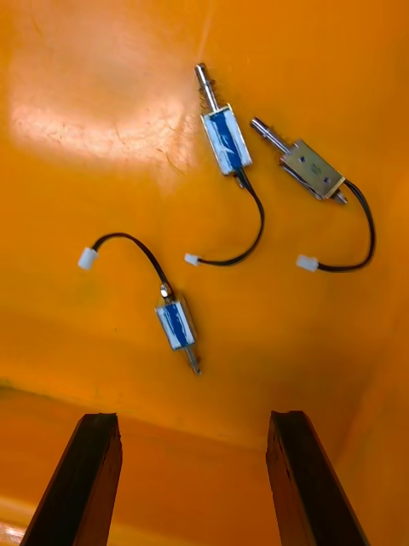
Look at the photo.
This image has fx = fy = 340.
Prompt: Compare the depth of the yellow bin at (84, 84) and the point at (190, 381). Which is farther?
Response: the point at (190, 381)

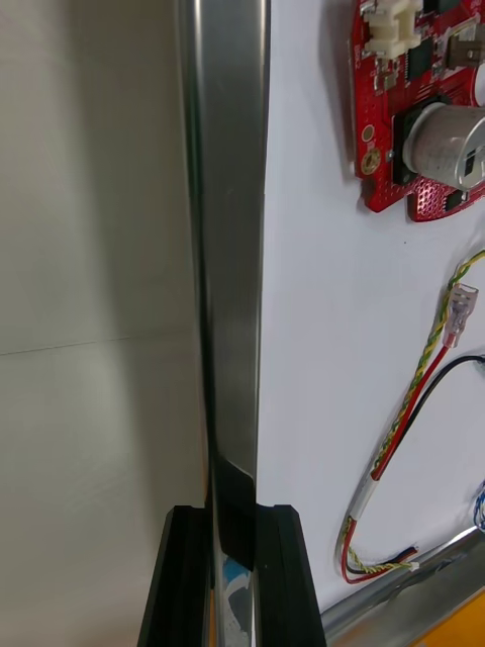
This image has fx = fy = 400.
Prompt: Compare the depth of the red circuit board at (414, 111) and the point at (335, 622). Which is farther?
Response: the point at (335, 622)

